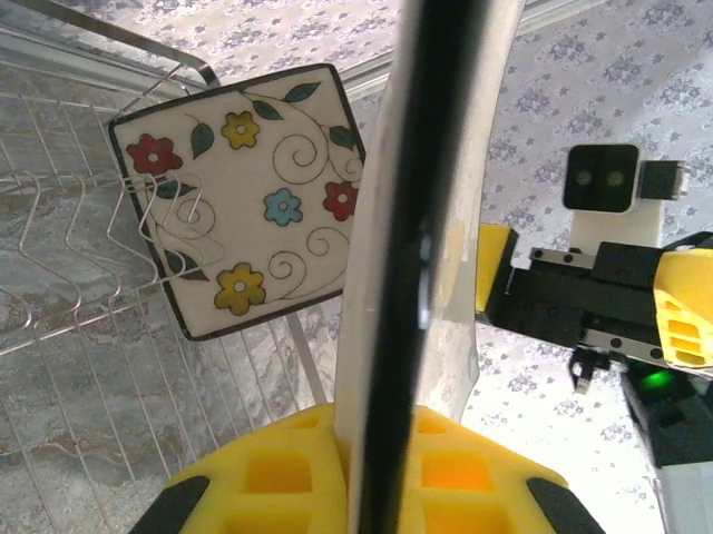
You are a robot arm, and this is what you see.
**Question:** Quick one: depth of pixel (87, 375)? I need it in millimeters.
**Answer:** Roughly 337 mm.

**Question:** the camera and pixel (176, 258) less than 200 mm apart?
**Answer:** No.

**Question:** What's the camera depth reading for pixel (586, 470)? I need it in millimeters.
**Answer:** Roughly 743 mm.

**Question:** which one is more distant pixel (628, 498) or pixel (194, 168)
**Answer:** Pixel (628, 498).

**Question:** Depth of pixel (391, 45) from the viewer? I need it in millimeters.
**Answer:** Roughly 661 mm.

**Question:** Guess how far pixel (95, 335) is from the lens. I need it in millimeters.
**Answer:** Roughly 352 mm.

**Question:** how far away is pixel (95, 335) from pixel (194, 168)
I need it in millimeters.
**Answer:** Roughly 166 mm.

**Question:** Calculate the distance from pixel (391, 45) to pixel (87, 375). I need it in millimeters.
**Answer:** Roughly 593 mm.

